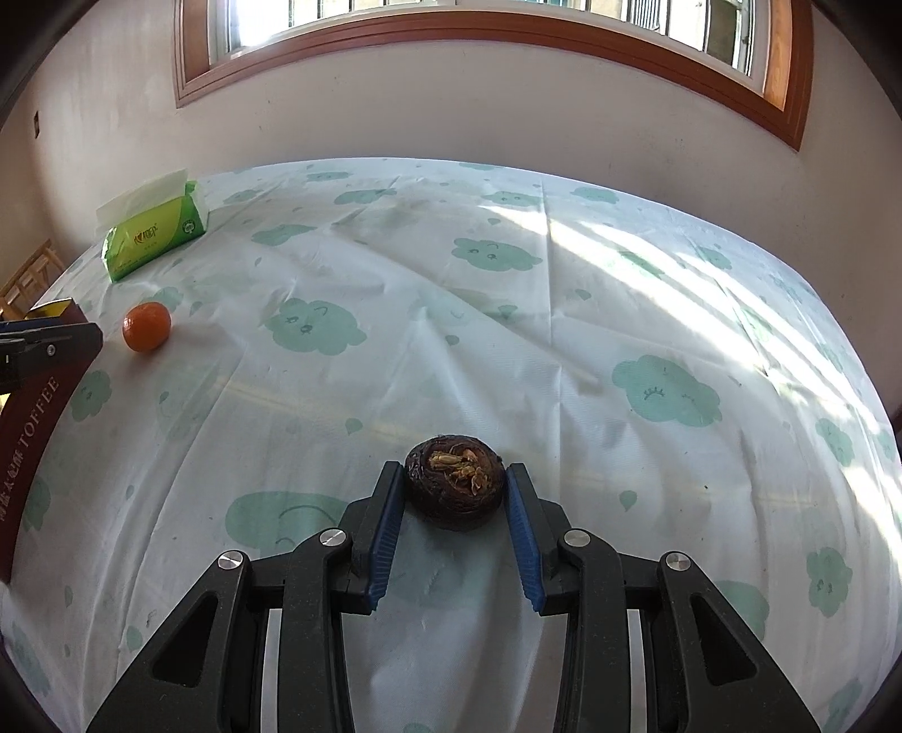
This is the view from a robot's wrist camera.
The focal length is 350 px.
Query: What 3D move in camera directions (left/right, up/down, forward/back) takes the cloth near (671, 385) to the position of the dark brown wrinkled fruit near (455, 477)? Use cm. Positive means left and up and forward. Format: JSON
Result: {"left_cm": 11.7, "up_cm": -2.9, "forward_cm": -5.3}
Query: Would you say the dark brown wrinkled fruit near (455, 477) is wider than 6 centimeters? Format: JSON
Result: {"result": false}
